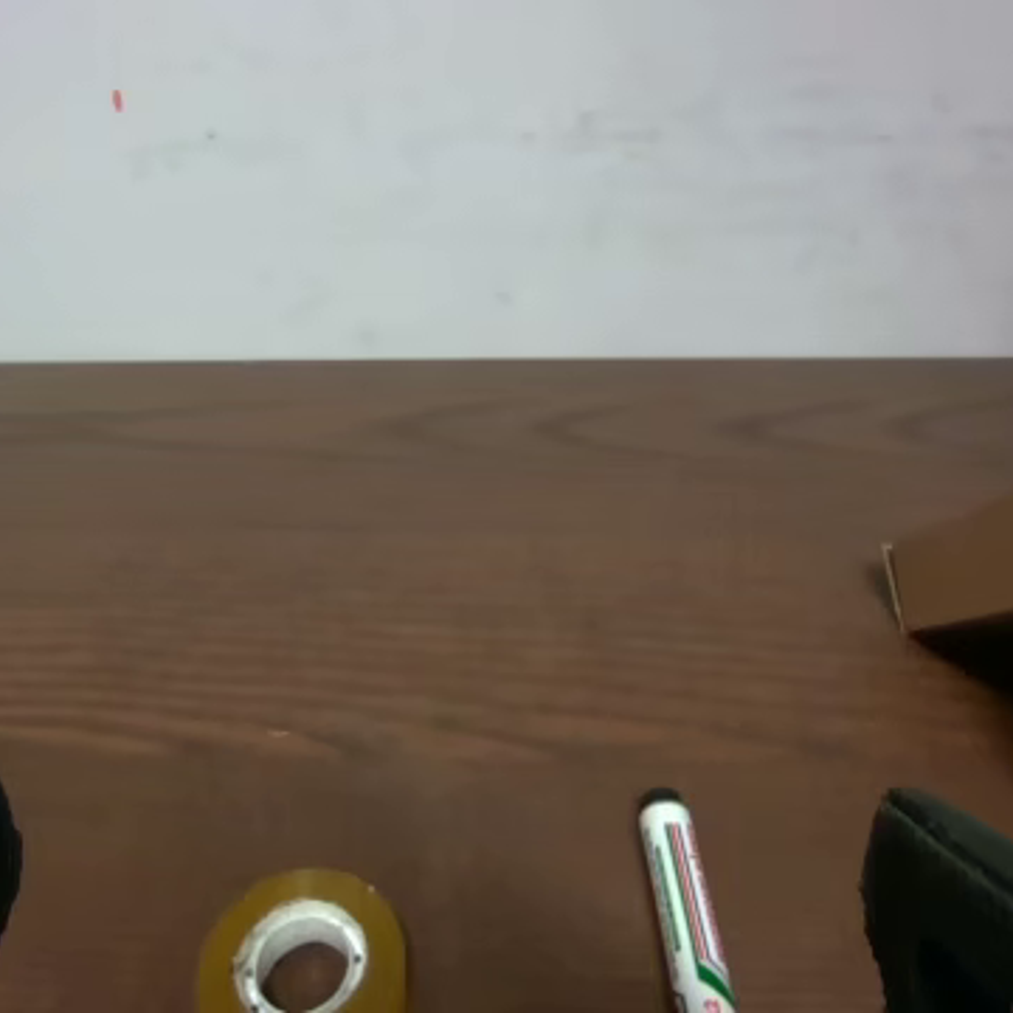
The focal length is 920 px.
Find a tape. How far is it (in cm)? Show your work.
Position in the image: (308, 904)
Edge pixels: (206, 941), (403, 941)
Span in the image = 403 - 206 = 197 px
Real span ≈ 5.3 cm
Depth = focal length × real span / span in the image = 920 × 5.3 / 197 = 24.8 cm
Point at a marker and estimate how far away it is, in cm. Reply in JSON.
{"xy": [665, 825], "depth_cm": 27.5}
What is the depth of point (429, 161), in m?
0.528
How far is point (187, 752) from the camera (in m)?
0.324
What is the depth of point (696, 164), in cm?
52.4
